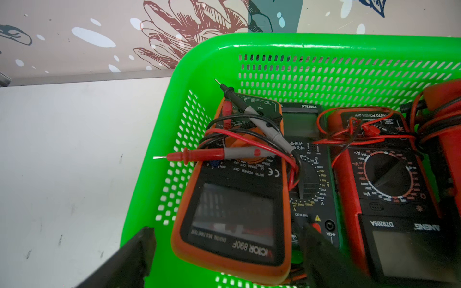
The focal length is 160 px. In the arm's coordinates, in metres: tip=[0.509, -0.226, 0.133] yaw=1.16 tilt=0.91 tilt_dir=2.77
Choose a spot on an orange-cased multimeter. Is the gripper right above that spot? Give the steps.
Orange-cased multimeter: at (237, 211)
Spot straight below the gripper: (229, 230)
Offset right in the picture ≈ 0.006 m
Offset up in the picture ≈ 0.012 m
Picture right, in the arm's axes = (cos(yaw), sin(yaw)) = (cos(1.16), sin(1.16)) = (0.399, 0.917)
Picture up, in the arm's axes = (-sin(yaw), cos(yaw)) = (-0.917, 0.399)
Move = offset right × picture right + offset up × picture up = 0.006 × (0.399, 0.917) + 0.012 × (-0.917, 0.399) = (-0.009, 0.010) m
Goal = tip + move = (0.509, -0.226) + (-0.009, 0.010) = (0.500, -0.216) m
Length of the move = √((-0.009)² + 0.010²) = 0.013 m
Lined up (within 0.02 m)? 0.013 < 0.02, so yes
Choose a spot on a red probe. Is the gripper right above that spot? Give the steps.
Red probe: at (199, 156)
Spot straight below the gripper: (229, 230)
Offset right in the picture ≈ -0.023 m
Offset up in the picture ≈ 0.049 m
Picture right, in the arm's axes = (cos(yaw), sin(yaw)) = (cos(1.16), sin(1.16)) = (0.399, 0.917)
Picture up, in the arm's axes = (-sin(yaw), cos(yaw)) = (-0.917, 0.399)
Move = offset right × picture right + offset up × picture up = -0.023 × (0.399, 0.917) + 0.049 × (-0.917, 0.399) = (-0.054, -0.002) m
Goal = tip + move = (0.509, -0.226) + (-0.054, -0.002) = (0.455, -0.228) m
Length of the move = √((-0.054)² + (-0.002)²) = 0.054 m
Lined up (within 0.02 m)? 0.054 ≥ 0.02, so no
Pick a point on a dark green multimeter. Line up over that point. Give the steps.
Dark green multimeter: at (307, 154)
Spot straight below the gripper: (229, 230)
Offset right in the picture ≈ 0.092 m
Offset up in the picture ≈ 0.075 m
Picture right, in the arm's axes = (cos(yaw), sin(yaw)) = (cos(1.16), sin(1.16)) = (0.399, 0.917)
Picture up, in the arm's axes = (-sin(yaw), cos(yaw)) = (-0.917, 0.399)
Move = offset right × picture right + offset up × picture up = 0.092 × (0.399, 0.917) + 0.075 × (-0.917, 0.399) = (-0.032, 0.114) m
Goal = tip + move = (0.509, -0.226) + (-0.032, 0.114) = (0.477, -0.112) m
Length of the move = √((-0.032)² + 0.114²) = 0.118 m
Lined up to begin with (within 0.02 m)? 0.118 ≥ 0.02, so no
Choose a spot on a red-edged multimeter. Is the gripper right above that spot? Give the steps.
Red-edged multimeter: at (389, 179)
Spot straight below the gripper: (229, 230)
Offset right in the picture ≈ 0.167 m
Offset up in the picture ≈ 0.043 m
Picture right, in the arm's axes = (cos(yaw), sin(yaw)) = (cos(1.16), sin(1.16)) = (0.399, 0.917)
Picture up, in the arm's axes = (-sin(yaw), cos(yaw)) = (-0.917, 0.399)
Move = offset right × picture right + offset up × picture up = 0.167 × (0.399, 0.917) + 0.043 × (-0.917, 0.399) = (0.027, 0.170) m
Goal = tip + move = (0.509, -0.226) + (0.027, 0.170) = (0.536, -0.056) m
Length of the move = √(0.027² + 0.170²) = 0.172 m
Lined up (within 0.02 m)? 0.172 ≥ 0.02, so no
